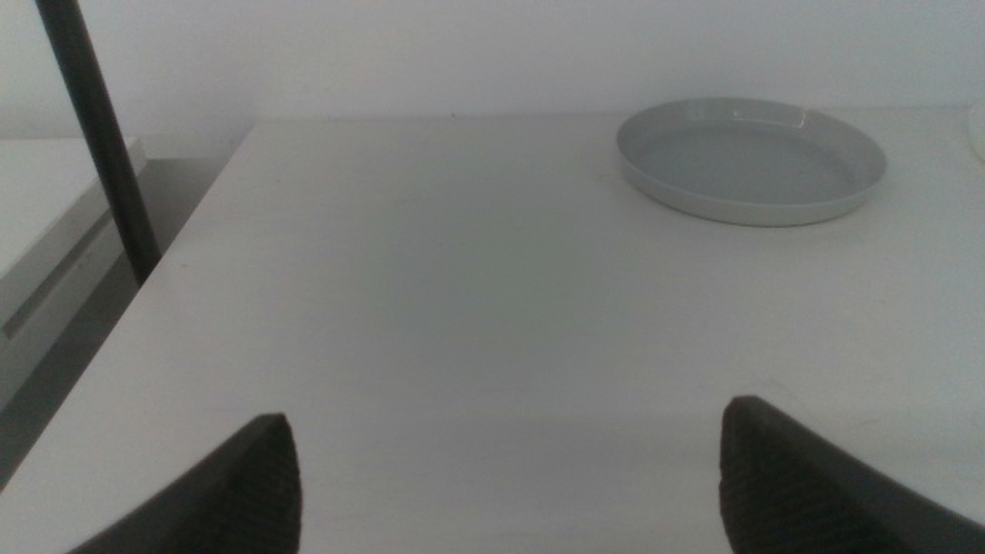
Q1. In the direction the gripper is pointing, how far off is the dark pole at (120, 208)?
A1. Around 0.314 m forward.

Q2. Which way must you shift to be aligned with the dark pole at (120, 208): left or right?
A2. Should be left.

